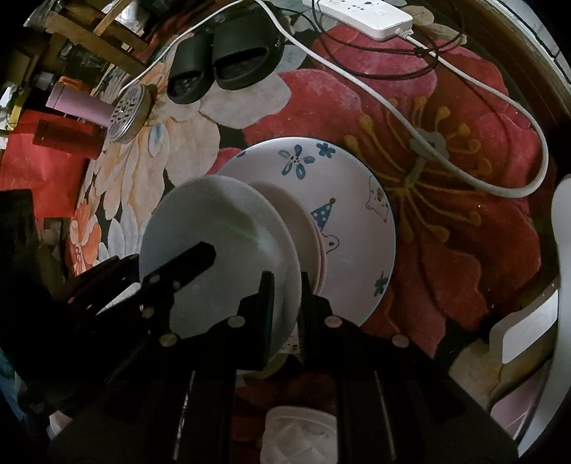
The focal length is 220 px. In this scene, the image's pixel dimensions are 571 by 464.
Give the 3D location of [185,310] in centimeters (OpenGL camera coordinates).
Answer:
(-7.2, -6.2, -14.6)

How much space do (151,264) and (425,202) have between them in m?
0.245

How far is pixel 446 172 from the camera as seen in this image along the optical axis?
0.177 meters

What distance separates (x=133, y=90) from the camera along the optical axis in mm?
321

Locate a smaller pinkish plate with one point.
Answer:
[303,232]

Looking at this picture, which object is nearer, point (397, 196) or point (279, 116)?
point (397, 196)

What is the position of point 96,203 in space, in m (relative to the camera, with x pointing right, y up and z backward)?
(-0.453, 0.058, -0.393)

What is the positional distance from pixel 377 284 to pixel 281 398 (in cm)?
20.5

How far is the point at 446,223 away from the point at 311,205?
0.141m

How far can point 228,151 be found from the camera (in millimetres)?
263

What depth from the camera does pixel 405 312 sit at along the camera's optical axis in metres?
0.184

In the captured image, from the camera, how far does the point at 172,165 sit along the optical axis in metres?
0.297

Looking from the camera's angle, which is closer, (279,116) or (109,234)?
(279,116)

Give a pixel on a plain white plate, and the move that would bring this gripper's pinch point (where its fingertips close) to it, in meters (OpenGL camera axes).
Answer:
(221, 250), offset (-0.046, 0.020, -0.029)

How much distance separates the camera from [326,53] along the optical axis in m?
0.225

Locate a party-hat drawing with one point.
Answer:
[322,216]

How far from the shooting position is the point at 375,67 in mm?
203

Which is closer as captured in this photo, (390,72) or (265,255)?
(265,255)

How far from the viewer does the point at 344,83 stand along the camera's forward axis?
216 mm

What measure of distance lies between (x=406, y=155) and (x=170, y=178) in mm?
315
